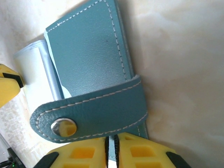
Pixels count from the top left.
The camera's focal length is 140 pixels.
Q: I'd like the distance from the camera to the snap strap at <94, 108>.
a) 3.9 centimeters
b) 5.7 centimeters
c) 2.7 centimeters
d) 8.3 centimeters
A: b
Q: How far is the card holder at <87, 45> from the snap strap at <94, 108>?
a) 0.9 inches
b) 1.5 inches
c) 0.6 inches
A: b
